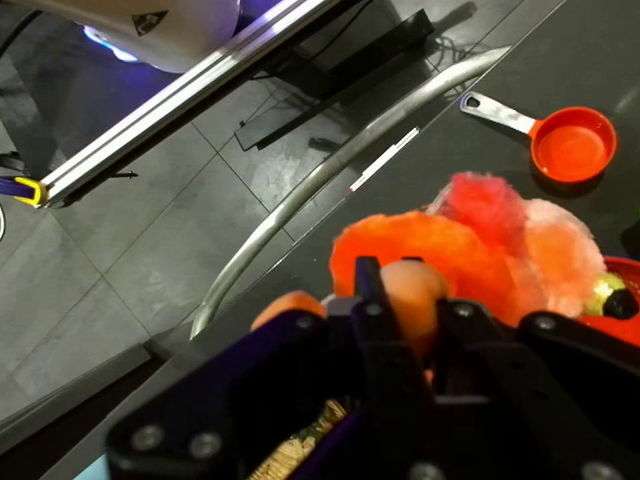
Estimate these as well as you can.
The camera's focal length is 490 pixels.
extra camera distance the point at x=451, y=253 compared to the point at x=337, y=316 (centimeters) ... 3.0
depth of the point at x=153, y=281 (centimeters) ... 159.6
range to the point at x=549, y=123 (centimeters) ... 42.9
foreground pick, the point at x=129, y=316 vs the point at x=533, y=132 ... point at x=533, y=132
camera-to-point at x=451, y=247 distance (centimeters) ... 16.6
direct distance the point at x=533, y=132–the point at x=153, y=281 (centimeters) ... 139.8
